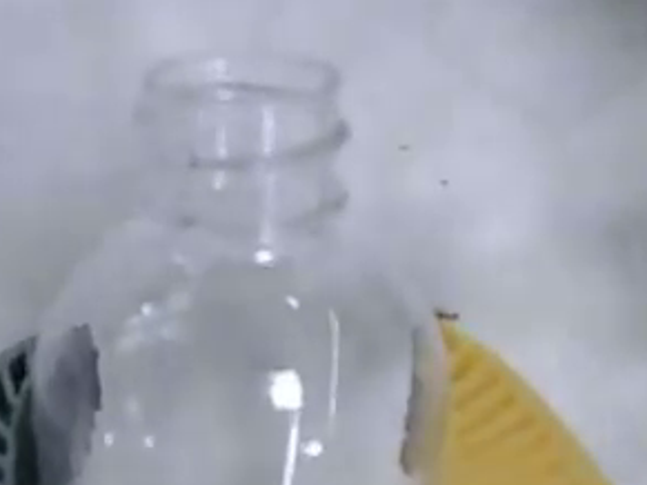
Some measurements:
Input: distance camera the spot at pixel [112, 85]
Output: It's roughly 12.7 cm from the lens.
Input: distance camera the spot at pixel [632, 452]
Output: It's roughly 13.6 cm from the lens.
Input: distance camera the spot at pixel [463, 119]
Output: It's roughly 12.9 cm from the lens.
Input: distance camera the spot at pixel [359, 228]
Output: It's roughly 13.1 cm from the lens.
Input: distance camera the spot at pixel [425, 328]
Output: It's roughly 13.2 cm from the lens.
Input: distance camera the spot at pixel [645, 412]
Output: It's roughly 13.6 cm from the lens.
Input: If I'm looking through this camera, how far away is the spot at pixel [292, 12]?
Output: Depth: 12.6 cm.
